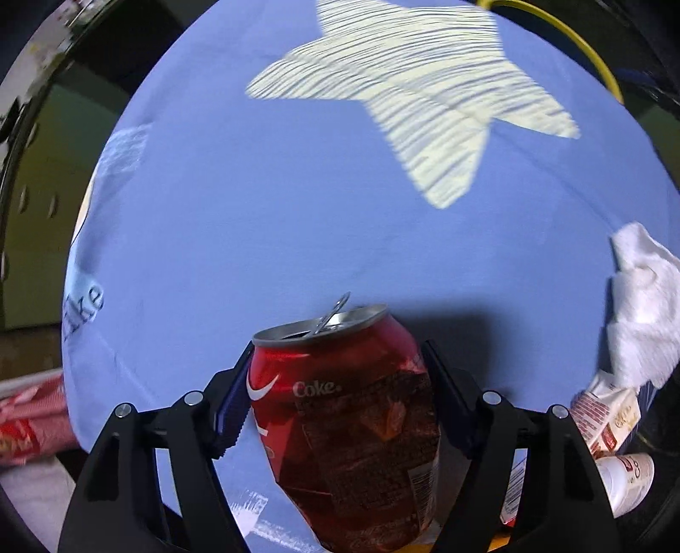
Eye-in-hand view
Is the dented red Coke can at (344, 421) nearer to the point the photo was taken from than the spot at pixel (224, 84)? Yes.
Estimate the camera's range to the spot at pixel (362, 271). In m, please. 0.124 m.
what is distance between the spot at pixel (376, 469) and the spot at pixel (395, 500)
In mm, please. 20 mm.
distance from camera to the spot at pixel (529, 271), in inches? 4.3 in.
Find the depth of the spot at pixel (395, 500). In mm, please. 70 mm.
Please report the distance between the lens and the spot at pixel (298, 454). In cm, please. 7.2 cm.
